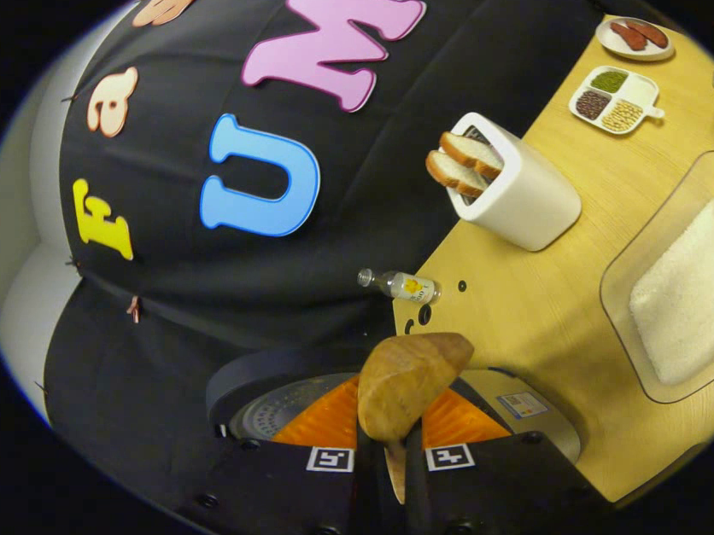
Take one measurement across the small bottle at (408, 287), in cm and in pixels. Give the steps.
Real size ≈ 19.2 cm
Edge pixels: (357, 276), (439, 294)
Size in pixels = √((439 - 357)² + (294 - 276)²) = 84 px
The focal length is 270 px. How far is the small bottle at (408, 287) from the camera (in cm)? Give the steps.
Depth = focal length × real size / size in pixels = 270 × 19.2 / 84 = 61.7 cm
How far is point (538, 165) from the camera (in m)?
0.279
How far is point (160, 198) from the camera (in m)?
0.546
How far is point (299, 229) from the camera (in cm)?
67.5
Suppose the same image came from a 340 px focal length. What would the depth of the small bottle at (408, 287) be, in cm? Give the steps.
Depth = focal length × real size / size in pixels = 340 × 19.2 / 84 = 77.7 cm
